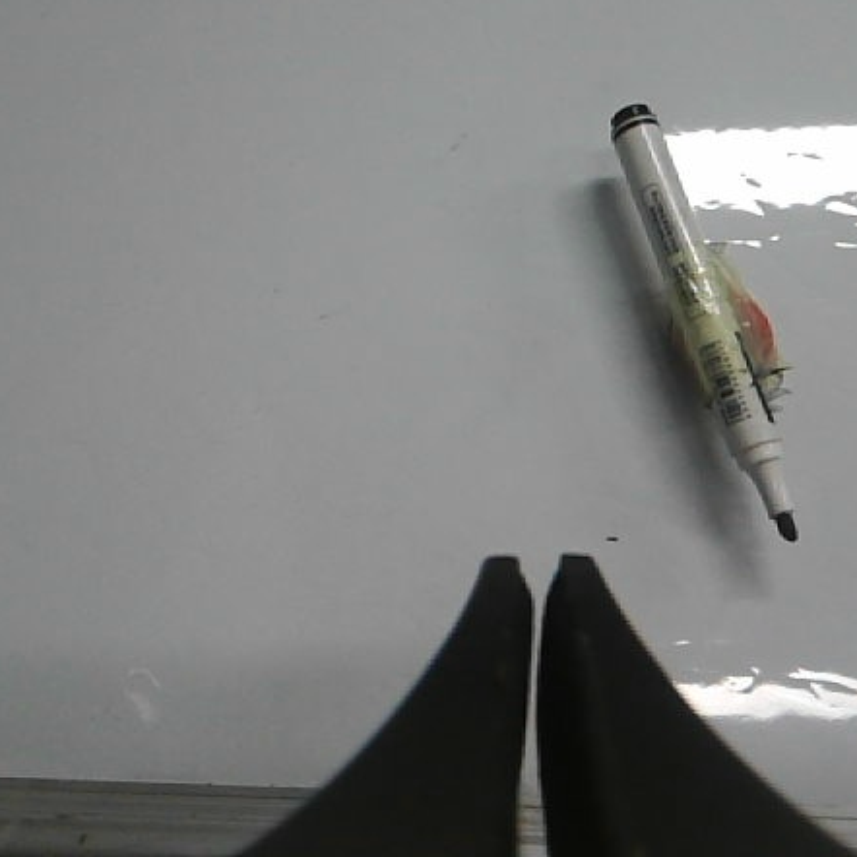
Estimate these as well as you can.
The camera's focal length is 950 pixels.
hmm, the whiteboard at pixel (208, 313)... left of my hand or right?
left

Should you shift left or right to be lined up with the white uncapped marker?
right

Advance the TCP 0.3 m along its approach direction: would it remain short of the whiteboard? Yes or no?
No.

How far ahead, along the approach direction, is the white uncapped marker from the gripper fingers (m)? Digits only.
0.155

